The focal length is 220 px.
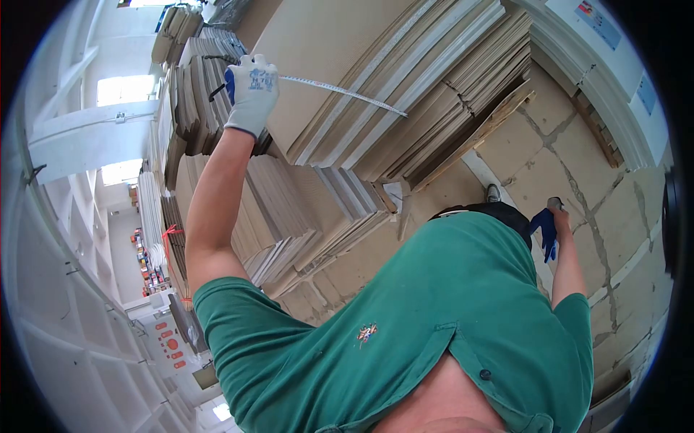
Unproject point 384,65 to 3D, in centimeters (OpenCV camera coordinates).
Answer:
(12.1, -42.0, 47.7)

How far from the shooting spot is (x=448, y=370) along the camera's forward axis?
0.472ft

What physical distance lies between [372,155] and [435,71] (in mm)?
400

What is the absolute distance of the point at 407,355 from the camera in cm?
17.1

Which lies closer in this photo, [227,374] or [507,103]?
[227,374]

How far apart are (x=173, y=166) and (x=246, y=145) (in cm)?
123.0

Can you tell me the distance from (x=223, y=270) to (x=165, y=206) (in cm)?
96.6

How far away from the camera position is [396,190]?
1.36 m

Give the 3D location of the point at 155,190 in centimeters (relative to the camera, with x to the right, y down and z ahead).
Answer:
(-181.6, -32.1, 165.2)

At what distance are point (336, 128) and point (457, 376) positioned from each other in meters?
0.67

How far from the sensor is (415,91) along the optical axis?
0.61 m

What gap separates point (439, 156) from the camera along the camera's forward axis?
3.278 feet

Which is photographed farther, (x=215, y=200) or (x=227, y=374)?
(x=215, y=200)

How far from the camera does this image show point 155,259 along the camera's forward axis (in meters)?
1.66

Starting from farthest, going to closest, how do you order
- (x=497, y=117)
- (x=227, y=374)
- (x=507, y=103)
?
(x=497, y=117)
(x=507, y=103)
(x=227, y=374)

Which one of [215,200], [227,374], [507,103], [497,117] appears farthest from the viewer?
[497,117]

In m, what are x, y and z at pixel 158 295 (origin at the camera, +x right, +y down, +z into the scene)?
(-5.487, 2.223, 4.872)

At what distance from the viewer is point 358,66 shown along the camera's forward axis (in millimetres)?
466

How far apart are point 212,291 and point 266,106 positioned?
0.28 m

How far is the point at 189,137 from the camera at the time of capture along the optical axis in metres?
1.08

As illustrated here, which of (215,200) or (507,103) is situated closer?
(215,200)

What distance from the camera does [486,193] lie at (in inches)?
40.12

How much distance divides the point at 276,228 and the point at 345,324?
78.9 cm
